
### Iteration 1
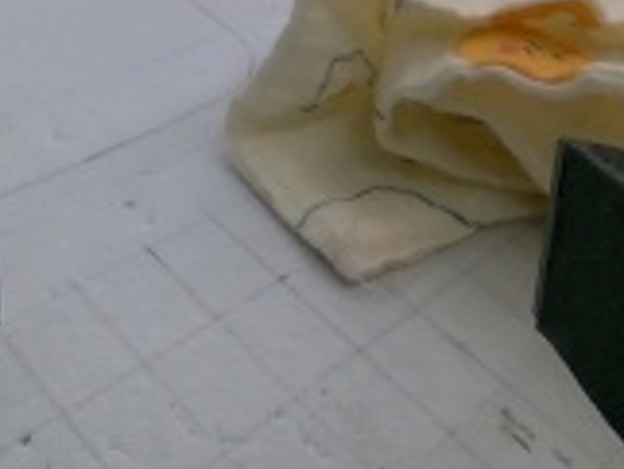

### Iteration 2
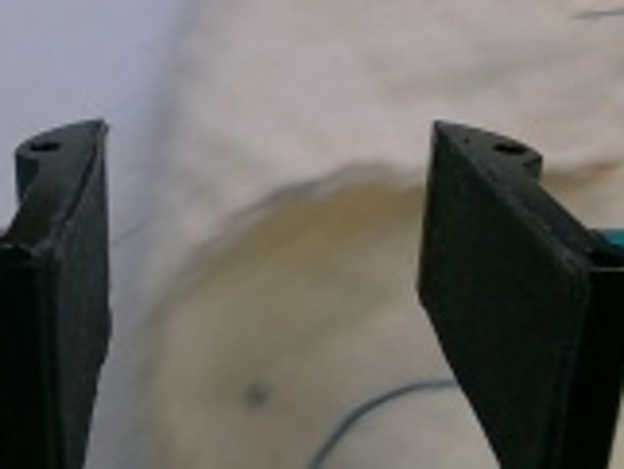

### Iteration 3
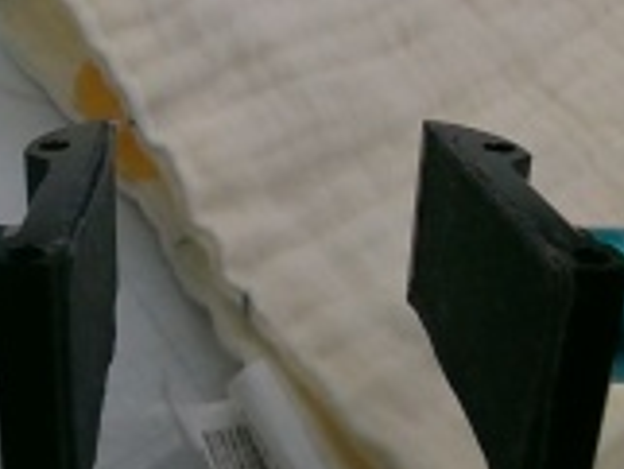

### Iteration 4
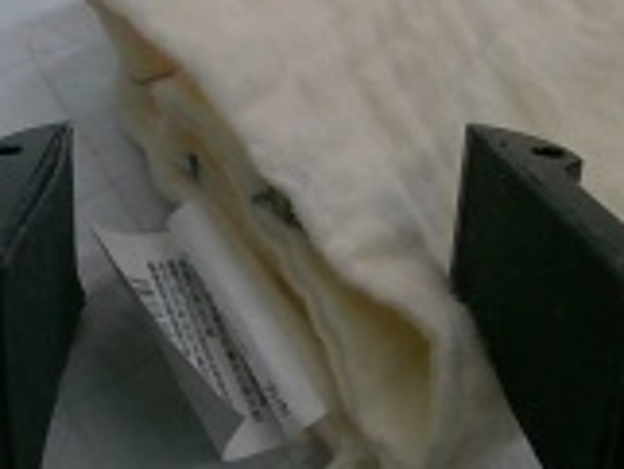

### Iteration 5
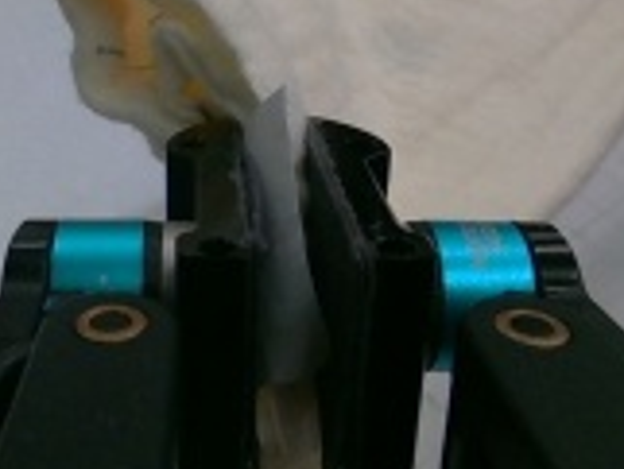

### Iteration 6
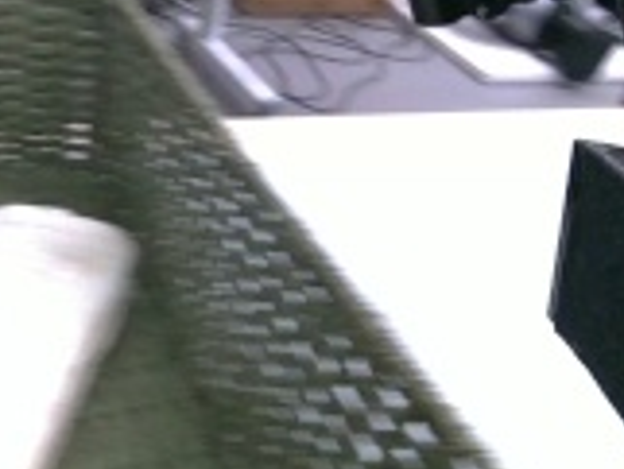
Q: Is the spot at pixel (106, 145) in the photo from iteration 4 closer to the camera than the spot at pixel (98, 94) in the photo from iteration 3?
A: Yes.
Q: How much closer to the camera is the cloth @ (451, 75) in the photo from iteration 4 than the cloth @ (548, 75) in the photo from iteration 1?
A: 0.075m.
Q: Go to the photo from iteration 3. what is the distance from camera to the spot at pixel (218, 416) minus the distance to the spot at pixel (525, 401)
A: 0.051m.
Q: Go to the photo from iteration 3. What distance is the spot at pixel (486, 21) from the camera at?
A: 0.190m.
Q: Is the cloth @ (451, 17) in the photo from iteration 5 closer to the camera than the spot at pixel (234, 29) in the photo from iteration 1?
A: Yes.
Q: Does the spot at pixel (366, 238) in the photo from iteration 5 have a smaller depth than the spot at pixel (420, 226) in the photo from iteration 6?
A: Yes.
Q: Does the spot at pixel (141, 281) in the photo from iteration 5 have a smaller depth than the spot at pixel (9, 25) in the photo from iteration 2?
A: Yes.
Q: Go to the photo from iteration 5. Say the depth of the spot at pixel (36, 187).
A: 0.271m.
